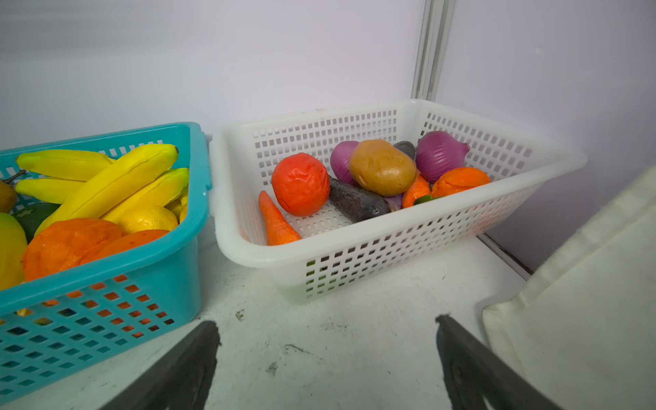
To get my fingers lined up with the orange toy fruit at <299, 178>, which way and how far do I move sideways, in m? left by 0.025
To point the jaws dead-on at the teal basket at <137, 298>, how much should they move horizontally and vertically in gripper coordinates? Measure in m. left by 0.121, then down by 0.036
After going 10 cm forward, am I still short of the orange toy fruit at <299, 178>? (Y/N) Y
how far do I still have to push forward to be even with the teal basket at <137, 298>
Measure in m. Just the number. 0.048
